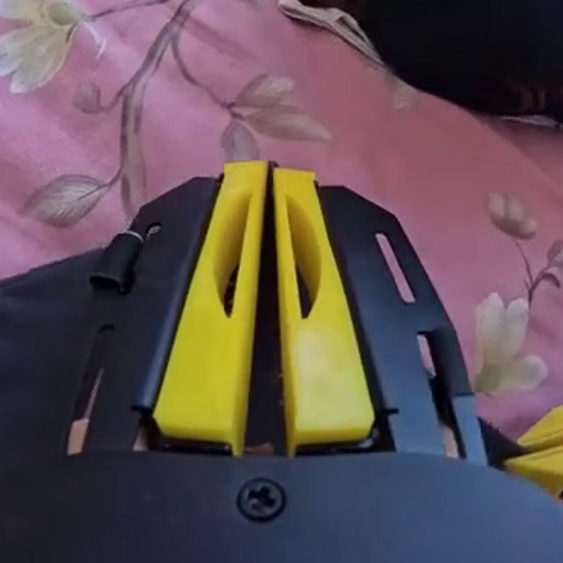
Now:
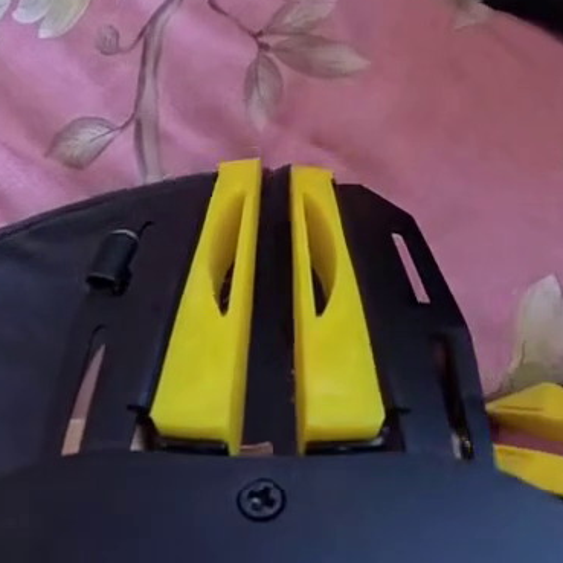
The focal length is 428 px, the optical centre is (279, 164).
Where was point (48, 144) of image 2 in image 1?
[24, 202]
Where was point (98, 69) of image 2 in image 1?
[78, 127]
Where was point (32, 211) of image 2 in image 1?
[8, 272]
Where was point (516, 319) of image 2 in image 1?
[475, 329]
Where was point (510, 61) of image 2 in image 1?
[435, 131]
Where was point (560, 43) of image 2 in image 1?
[471, 116]
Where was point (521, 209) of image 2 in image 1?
[460, 246]
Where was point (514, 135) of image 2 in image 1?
[447, 188]
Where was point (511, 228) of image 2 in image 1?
[456, 261]
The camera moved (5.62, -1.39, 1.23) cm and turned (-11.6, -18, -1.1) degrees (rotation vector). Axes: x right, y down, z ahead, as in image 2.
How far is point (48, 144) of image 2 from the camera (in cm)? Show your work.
Same point in image 1: (24, 202)
Lens distortion: too large to triangulate
Depth by eye ≈ 18.9 cm
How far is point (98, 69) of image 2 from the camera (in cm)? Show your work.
Same point in image 1: (78, 127)
Lens distortion: too large to triangulate
Depth by eye ≈ 19.7 cm
